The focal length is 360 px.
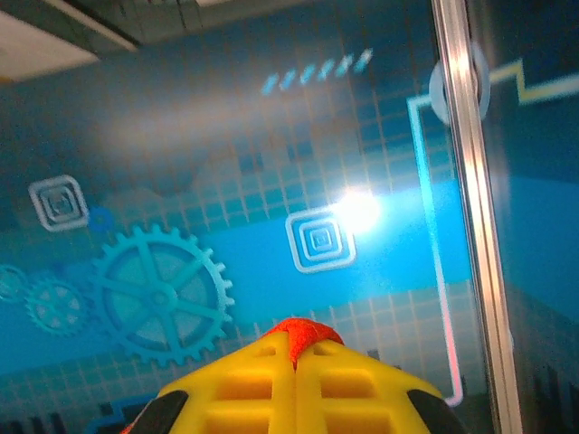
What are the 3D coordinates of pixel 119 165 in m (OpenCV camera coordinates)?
(-0.305, -0.098, 0.628)

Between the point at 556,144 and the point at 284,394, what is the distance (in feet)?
1.559

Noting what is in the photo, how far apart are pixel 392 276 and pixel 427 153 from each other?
9.02 inches

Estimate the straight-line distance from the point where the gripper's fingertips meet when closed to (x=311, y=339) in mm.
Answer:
13

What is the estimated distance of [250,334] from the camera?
689 millimetres

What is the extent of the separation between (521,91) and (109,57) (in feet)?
2.051

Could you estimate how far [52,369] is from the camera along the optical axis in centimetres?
71.1

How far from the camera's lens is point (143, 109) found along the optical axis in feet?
1.992

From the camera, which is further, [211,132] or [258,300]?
[258,300]

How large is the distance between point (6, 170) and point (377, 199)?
0.667m

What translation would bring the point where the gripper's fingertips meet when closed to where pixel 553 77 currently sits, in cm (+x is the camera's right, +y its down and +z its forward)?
(28.8, -19.3, 29.4)

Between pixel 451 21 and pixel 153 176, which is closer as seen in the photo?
pixel 451 21

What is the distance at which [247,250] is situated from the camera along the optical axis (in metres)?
0.655

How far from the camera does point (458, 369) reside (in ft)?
2.253

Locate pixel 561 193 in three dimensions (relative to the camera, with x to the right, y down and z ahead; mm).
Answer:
(322, -32, 417)

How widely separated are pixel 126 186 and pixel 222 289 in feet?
0.843

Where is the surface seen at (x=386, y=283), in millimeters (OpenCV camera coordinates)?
(178, 117, 658)

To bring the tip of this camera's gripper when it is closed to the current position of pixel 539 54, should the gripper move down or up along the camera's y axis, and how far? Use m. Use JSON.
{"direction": "up", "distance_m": 0.224}

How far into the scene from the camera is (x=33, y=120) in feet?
2.010

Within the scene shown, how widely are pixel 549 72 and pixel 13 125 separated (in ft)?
2.647

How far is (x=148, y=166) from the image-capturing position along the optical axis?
0.628 metres

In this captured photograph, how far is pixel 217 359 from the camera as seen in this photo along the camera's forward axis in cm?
70.1

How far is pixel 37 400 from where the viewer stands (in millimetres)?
724

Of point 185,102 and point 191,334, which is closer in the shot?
point 185,102

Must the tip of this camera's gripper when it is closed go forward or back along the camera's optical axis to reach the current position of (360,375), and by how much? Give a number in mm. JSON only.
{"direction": "back", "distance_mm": 23}
